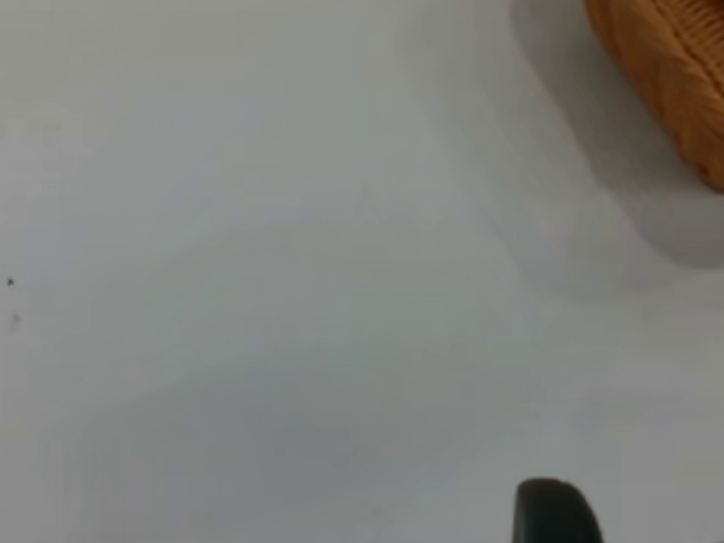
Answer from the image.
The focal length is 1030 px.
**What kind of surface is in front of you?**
It is a plain, smooth, whitish-grey surface.

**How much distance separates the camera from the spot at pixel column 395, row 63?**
Looks like 50.8 cm.

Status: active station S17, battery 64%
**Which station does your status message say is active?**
The active station is S17.

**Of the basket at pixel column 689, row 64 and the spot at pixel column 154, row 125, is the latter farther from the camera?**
Yes.

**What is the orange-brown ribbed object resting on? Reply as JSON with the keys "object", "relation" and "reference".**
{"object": "orange-brown ribbed object", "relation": "on", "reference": "pale surface"}

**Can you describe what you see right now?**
I see a mostly empty pale surface with part of an orange-brown, woven-looking object in the top right corner and a dark rounded tip, probably my gripper's, at the bottom edge.

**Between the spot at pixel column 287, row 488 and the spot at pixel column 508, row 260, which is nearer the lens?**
I'd say the spot at pixel column 287, row 488.

